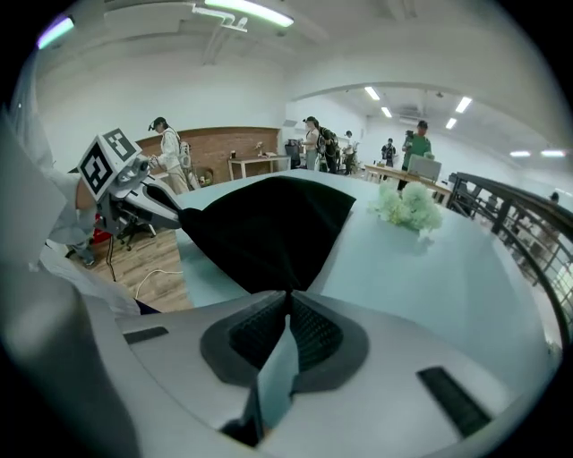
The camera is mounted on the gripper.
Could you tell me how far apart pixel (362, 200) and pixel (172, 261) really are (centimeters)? 162.1
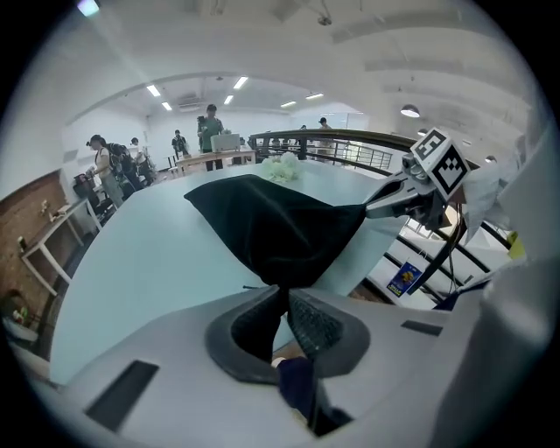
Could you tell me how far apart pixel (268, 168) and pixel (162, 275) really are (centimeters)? 43.9
